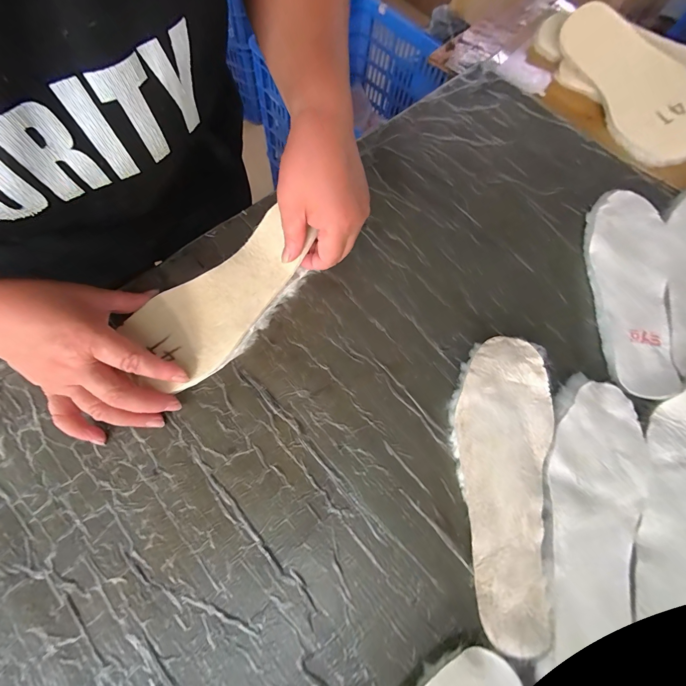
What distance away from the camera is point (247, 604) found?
0.826 feet

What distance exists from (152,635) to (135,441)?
145 millimetres

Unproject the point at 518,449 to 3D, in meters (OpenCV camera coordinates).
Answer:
(0.162, 0.098, 0.294)

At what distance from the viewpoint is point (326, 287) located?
0.344 metres

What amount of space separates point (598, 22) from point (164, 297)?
2.299ft

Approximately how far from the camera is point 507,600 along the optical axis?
0.833 feet

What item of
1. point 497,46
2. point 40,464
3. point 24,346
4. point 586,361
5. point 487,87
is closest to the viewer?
point 24,346

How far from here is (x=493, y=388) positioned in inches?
12.17

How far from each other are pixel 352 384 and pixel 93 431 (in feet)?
0.747

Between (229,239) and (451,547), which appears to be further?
(229,239)

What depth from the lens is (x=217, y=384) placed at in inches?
11.86

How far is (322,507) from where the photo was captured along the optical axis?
27.9 centimetres

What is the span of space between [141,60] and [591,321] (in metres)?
0.455

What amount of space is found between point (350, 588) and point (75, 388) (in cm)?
27.0

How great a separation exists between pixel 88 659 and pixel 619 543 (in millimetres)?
427

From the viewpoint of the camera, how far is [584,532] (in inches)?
10.67

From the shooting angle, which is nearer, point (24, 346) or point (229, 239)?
point (24, 346)

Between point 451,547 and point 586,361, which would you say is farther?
point 586,361

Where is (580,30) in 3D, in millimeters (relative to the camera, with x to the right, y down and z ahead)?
(353, -465, 473)

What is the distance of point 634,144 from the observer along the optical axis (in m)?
0.447

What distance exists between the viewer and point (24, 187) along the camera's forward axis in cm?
20.0

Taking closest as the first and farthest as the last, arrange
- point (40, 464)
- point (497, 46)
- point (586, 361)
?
point (40, 464)
point (586, 361)
point (497, 46)

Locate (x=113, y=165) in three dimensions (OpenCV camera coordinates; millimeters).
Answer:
(-160, -123, 221)
